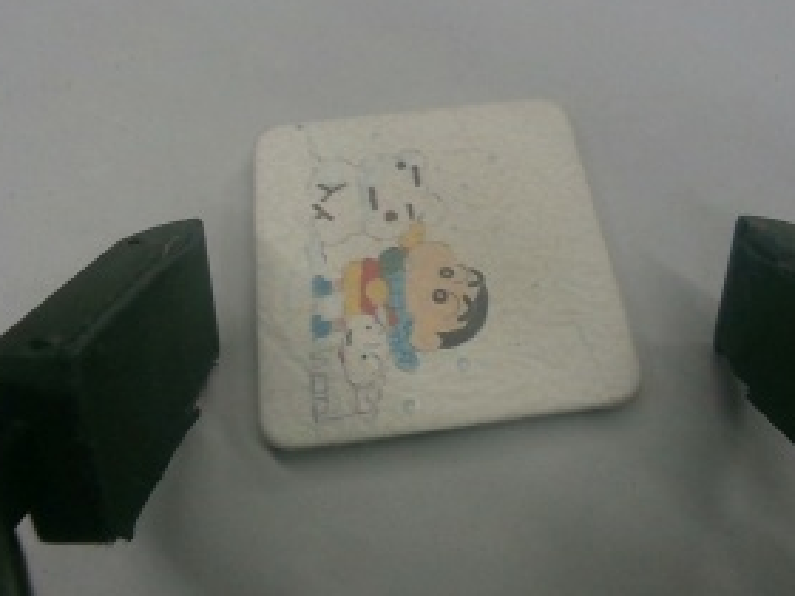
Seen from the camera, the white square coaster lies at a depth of 10 centimeters.
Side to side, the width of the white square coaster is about 6 centimeters.
